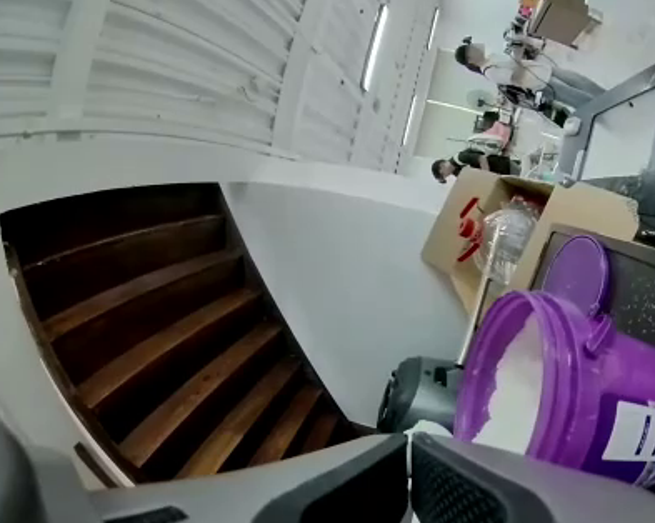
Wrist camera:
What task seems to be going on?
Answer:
Unclear, perhaps handling items in a workspace
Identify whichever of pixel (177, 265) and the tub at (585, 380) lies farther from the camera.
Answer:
Pixel (177, 265).
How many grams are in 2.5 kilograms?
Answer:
2,500 grams
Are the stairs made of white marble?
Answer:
No, the stairs are dark brown and look wooden.
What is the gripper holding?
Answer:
It doesn't appear to be holding anything.
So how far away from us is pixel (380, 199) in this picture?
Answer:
1.47 m.
